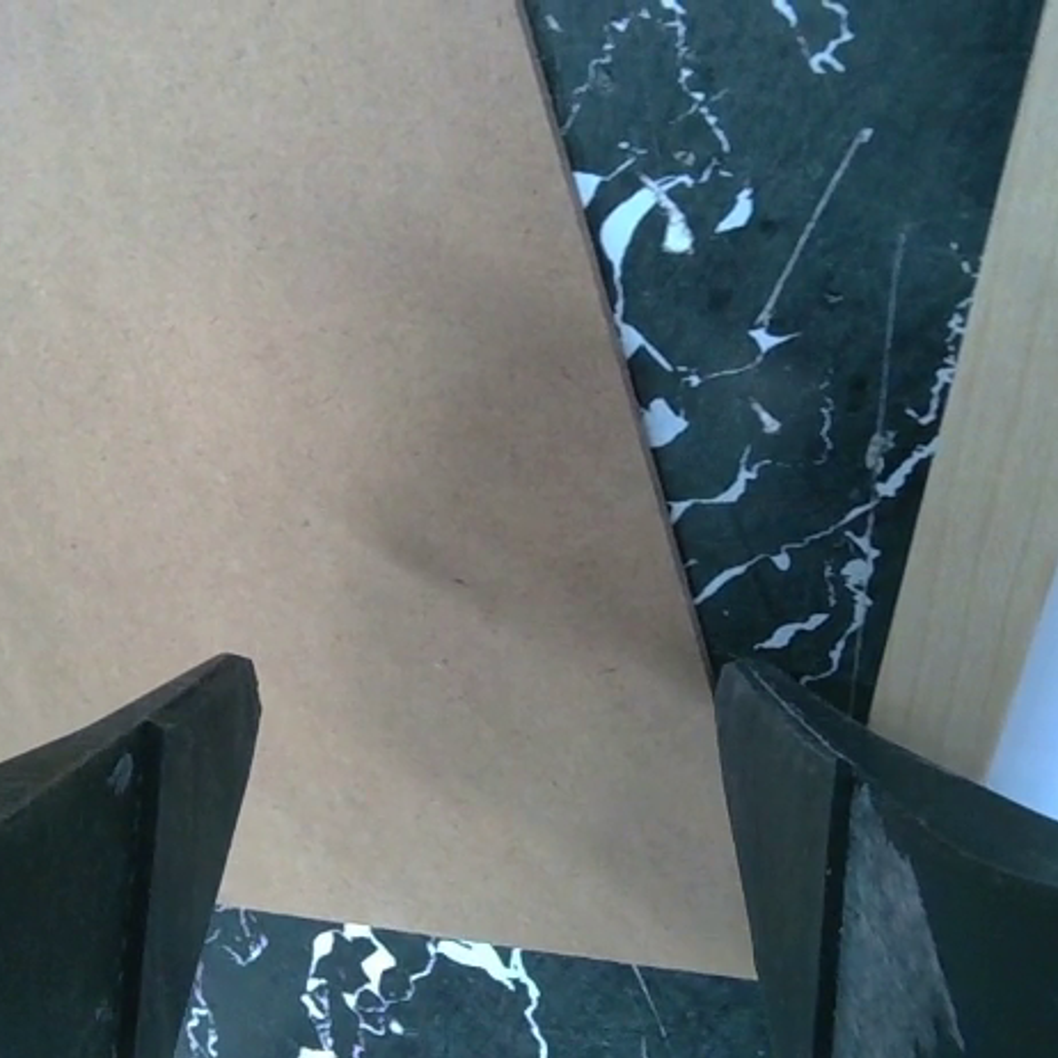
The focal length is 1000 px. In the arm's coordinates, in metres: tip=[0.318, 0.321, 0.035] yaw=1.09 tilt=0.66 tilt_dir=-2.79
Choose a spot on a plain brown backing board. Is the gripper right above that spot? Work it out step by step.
Plain brown backing board: pixel (90, 285)
Spot straight below the gripper: (540, 623)
Error right in the image ≈ -0.091 m
Error up in the image ≈ 0.047 m
Image right, in the arm's axes = (cos(yaw), sin(yaw)) = (cos(1.09), sin(1.09)) = (0.462, 0.887)
Image up, in the arm's axes = (-sin(yaw), cos(yaw)) = (-0.887, 0.462)
Move = error right × image right + error up × image up = -0.091 × (0.462, 0.887) + 0.047 × (-0.887, 0.462) = (-0.084, -0.059) m
Goal = tip + move = (0.318, 0.321) + (-0.084, -0.059) = (0.234, 0.262) m
Length of the move = √((-0.084)² + (-0.059)²) = 0.103 m
Lined up (within 0.02 m)? 0.103 ≥ 0.02, so no
